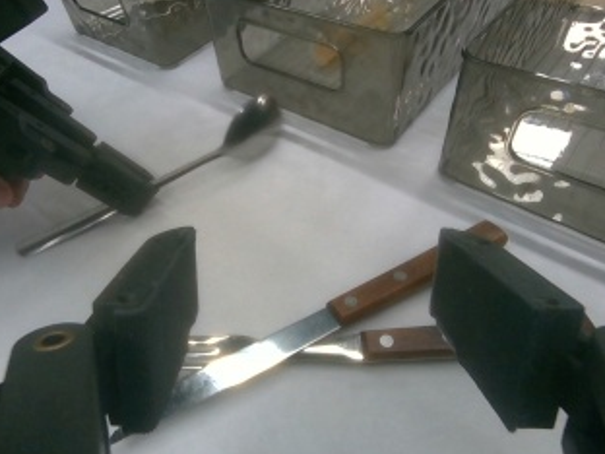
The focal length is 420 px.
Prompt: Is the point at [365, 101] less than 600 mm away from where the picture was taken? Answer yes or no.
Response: Yes

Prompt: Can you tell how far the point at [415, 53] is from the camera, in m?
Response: 0.237 m

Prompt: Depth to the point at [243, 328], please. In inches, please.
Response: 7.9 in

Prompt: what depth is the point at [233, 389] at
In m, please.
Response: 0.183 m

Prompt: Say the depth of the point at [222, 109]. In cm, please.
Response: 31.5 cm

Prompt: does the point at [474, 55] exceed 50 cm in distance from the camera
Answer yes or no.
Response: No

